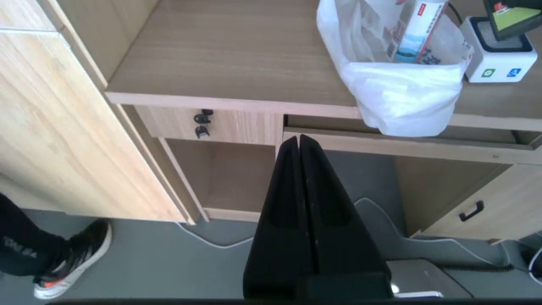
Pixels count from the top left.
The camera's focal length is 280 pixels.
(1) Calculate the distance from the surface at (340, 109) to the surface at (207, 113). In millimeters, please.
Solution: 243 mm.
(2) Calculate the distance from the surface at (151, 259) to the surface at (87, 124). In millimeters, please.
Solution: 650 mm.
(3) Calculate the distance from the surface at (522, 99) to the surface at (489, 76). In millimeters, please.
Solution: 68 mm.
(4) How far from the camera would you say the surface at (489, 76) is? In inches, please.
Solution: 19.7 in.
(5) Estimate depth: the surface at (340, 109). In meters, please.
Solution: 0.481 m.
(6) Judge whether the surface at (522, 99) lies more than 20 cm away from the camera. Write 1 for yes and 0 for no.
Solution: 1
